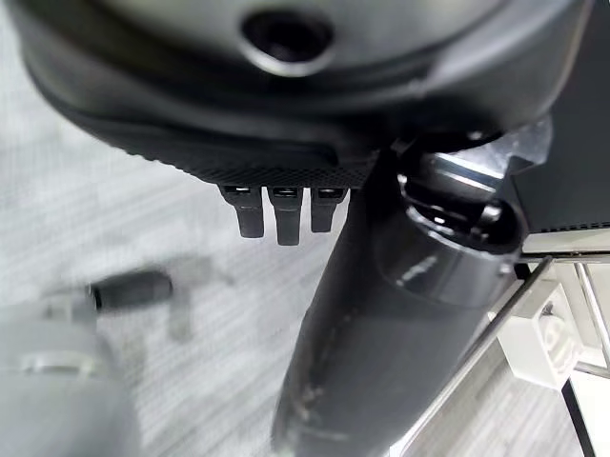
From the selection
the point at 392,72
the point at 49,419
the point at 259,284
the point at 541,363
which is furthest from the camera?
the point at 541,363

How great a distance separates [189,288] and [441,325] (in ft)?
1.964

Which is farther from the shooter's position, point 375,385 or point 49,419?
point 49,419

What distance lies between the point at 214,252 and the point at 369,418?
0.578 metres

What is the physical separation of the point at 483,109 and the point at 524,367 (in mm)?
1186

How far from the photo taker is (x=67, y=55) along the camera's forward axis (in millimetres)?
46

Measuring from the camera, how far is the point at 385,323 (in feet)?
0.214

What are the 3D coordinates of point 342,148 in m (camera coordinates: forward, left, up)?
(0.060, -0.005, 0.019)

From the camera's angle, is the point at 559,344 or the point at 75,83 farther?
the point at 559,344

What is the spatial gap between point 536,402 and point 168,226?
1.332 m

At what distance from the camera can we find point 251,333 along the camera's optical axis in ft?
2.080

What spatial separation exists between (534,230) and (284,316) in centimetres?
74.0

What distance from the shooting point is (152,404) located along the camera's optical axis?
1.790ft

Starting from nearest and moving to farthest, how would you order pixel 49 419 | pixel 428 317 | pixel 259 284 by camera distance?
1. pixel 428 317
2. pixel 49 419
3. pixel 259 284

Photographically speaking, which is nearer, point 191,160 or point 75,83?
point 75,83

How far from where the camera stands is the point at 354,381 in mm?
74

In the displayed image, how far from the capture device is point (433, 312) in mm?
61

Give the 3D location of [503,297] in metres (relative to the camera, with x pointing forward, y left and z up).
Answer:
(0.941, -0.598, -0.186)

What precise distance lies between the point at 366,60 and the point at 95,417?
0.273 m

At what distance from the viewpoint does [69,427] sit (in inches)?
7.38

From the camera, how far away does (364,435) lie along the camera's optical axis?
0.081 metres

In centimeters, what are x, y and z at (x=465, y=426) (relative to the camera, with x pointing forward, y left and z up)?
(89.4, -45.1, -57.1)

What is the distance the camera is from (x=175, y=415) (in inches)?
22.16
